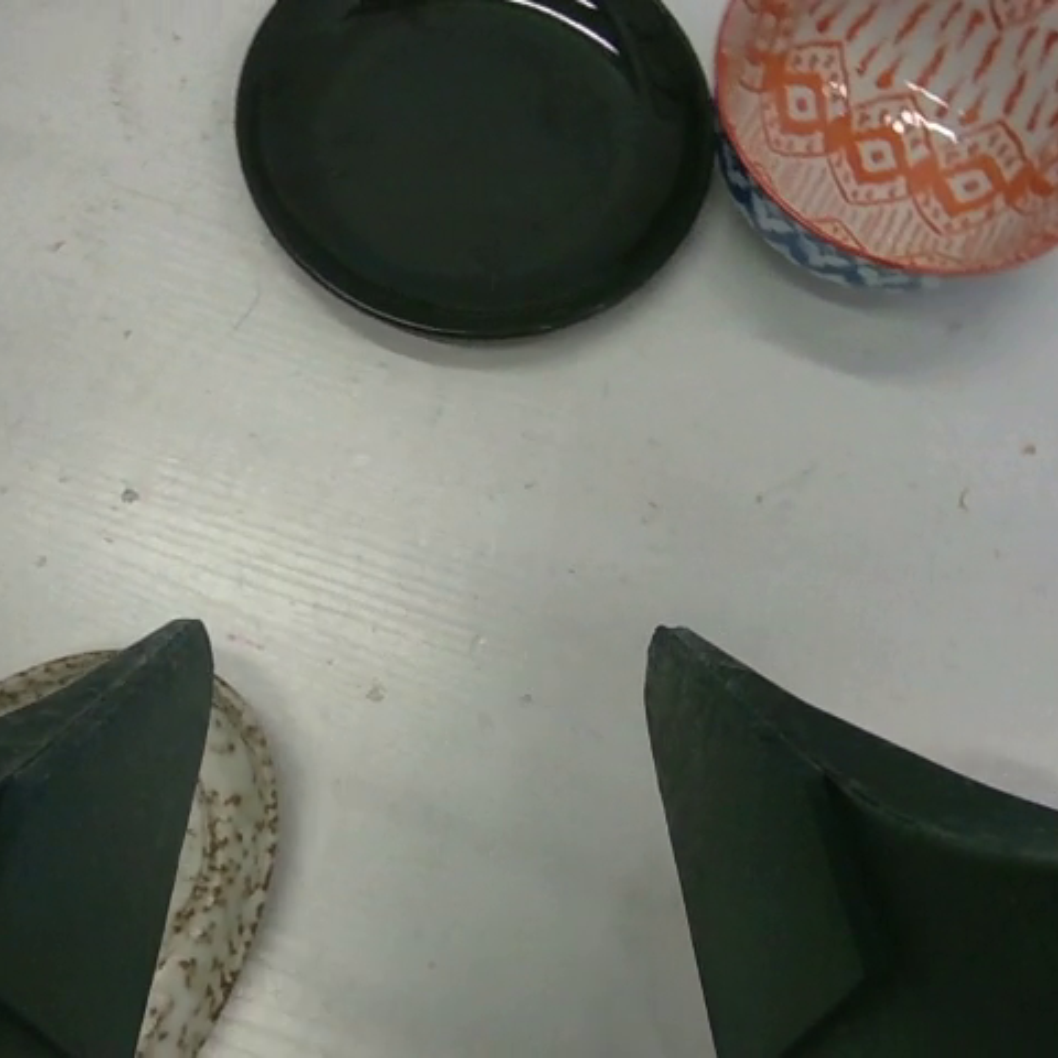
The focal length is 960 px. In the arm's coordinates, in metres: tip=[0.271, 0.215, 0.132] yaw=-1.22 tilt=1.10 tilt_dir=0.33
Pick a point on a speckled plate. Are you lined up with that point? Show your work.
Speckled plate: at (223, 876)
Spot straight below the gripper: (418, 694)
Offset right in the image ≈ -0.053 m
Offset up in the image ≈ -0.049 m
Image right, in the arm's axes = (cos(yaw), sin(yaw)) = (cos(-1.22), sin(-1.22)) = (0.344, -0.939)
Image up, in the arm's axes = (-sin(yaw), cos(yaw)) = (0.939, 0.344)
Move = offset right × image right + offset up × image up = -0.053 × (0.344, -0.939) + (-0.049) × (0.939, 0.344) = (-0.064, 0.033) m
Target = tip + move = (0.271, 0.215) + (-0.064, 0.033) = (0.207, 0.248) m
Distance to move = √((-0.064)² + 0.033²) = 0.072 m
Lined up (within 0.02 m)? 0.072 ≥ 0.02, so no
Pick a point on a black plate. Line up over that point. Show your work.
Black plate: at (477, 133)
Spot straight below the gripper: (418, 694)
Offset right in the image ≈ 0.018 m
Offset up in the image ≈ 0.180 m
Image right, in the arm's axes = (cos(yaw), sin(yaw)) = (cos(-1.22), sin(-1.22)) = (0.344, -0.939)
Image up, in the arm's axes = (-sin(yaw), cos(yaw)) = (0.939, 0.344)
Move = offset right × image right + offset up × image up = 0.018 × (0.344, -0.939) + 0.180 × (0.939, 0.344) = (0.175, 0.045) m
Target = tip + move = (0.271, 0.215) + (0.175, 0.045) = (0.446, 0.260) m
Distance to move = √(0.175² + 0.045²) = 0.181 m
Lined up to begin with (within 0.02 m)? 0.181 ≥ 0.02, so no
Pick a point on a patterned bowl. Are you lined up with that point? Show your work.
Patterned bowl: at (918, 111)
Spot straight below the gripper: (418, 694)
Offset right in the image ≈ 0.163 m
Offset up in the image ≈ 0.187 m
Image right, in the arm's axes = (cos(yaw), sin(yaw)) = (cos(-1.22), sin(-1.22)) = (0.344, -0.939)
Image up, in the arm's axes = (-sin(yaw), cos(yaw)) = (0.939, 0.344)
Move = offset right × image right + offset up × image up = 0.163 × (0.344, -0.939) + 0.187 × (0.939, 0.344) = (0.232, -0.089) m
Target = tip + move = (0.271, 0.215) + (0.232, -0.089) = (0.503, 0.126) m
Distance to move = √(0.232² + (-0.089)²) = 0.248 m
Lined up (within 0.02 m)? 0.248 ≥ 0.02, so no
